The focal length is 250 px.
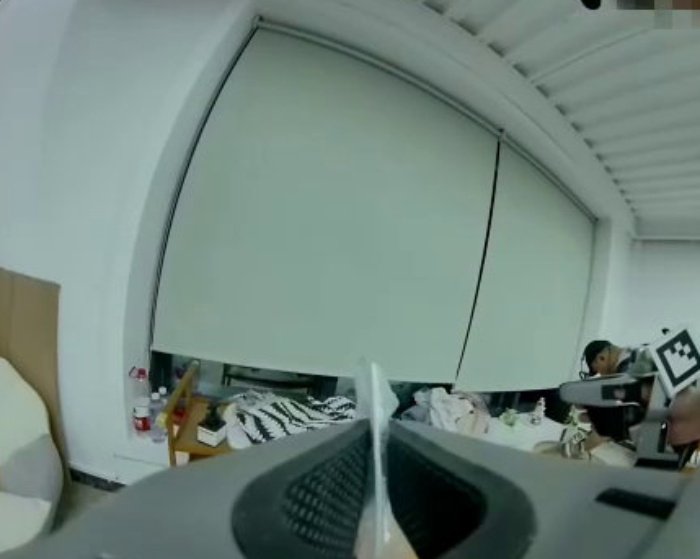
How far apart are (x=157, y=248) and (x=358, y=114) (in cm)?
119.3

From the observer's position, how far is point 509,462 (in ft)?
0.164

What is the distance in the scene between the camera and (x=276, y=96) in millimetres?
1125

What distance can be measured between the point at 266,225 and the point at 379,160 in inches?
26.86

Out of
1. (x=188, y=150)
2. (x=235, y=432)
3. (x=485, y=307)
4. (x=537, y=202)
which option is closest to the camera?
(x=235, y=432)

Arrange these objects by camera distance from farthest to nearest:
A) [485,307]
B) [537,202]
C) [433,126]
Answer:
[537,202] > [485,307] > [433,126]

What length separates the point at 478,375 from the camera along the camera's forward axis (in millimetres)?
1522

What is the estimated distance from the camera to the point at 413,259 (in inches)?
53.04

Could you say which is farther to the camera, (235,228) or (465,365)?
(465,365)

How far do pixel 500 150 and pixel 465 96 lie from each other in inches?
18.47

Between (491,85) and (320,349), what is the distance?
1.932 m

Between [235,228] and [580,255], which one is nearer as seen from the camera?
[235,228]

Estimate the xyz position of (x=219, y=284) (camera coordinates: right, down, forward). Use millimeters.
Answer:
(-601, 15, 1084)

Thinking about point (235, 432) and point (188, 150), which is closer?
point (235, 432)

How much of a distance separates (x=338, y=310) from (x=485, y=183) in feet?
4.260

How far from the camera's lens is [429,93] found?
1362mm

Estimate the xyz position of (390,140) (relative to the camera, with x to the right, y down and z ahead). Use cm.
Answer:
(21.5, -78.3, 129.3)

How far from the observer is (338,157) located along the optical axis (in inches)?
47.96

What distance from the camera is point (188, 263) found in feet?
3.424

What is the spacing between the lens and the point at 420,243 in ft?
4.454

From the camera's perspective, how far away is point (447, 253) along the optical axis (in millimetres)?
1412

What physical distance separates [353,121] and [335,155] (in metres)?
0.239

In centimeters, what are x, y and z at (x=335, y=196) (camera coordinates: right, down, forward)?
(-7.7, -41.7, 122.1)
